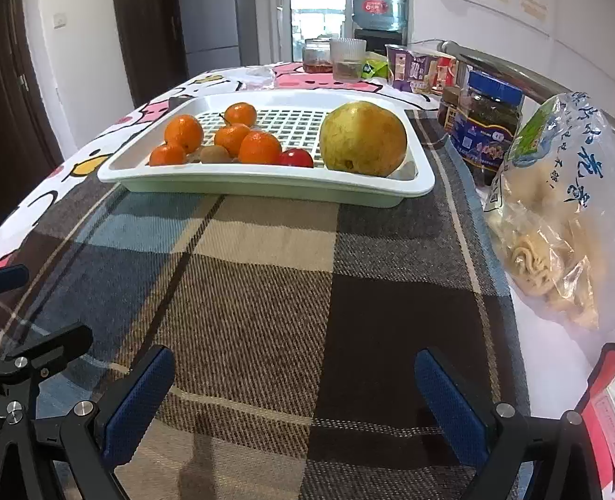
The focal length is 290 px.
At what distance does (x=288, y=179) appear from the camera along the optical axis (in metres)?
0.198

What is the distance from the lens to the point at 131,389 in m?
0.070

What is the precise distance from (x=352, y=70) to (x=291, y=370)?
0.654m

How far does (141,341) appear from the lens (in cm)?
14.1

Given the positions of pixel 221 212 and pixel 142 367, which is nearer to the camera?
pixel 142 367

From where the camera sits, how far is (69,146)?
1.184 meters

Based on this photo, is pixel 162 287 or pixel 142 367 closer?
pixel 142 367

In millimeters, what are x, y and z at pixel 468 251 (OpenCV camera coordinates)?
(125, 0, 199)

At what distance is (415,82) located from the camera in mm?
529

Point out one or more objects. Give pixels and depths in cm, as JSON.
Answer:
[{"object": "white slotted tray", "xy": [145, 172], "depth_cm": 21.1}, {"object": "large yellow pear", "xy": [362, 138], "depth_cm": 19.1}, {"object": "brownish kiwi-like fruit", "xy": [215, 153], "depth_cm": 24.0}]

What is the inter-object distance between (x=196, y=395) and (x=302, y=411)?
0.053m

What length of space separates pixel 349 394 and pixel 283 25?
10.523 ft

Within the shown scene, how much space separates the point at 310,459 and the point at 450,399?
6.8 centimetres

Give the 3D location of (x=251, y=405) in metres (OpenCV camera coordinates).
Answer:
(-0.026, 0.074, 0.121)

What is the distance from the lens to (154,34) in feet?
4.947

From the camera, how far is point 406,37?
94.6 centimetres

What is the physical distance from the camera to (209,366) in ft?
0.441

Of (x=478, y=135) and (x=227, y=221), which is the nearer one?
(x=227, y=221)
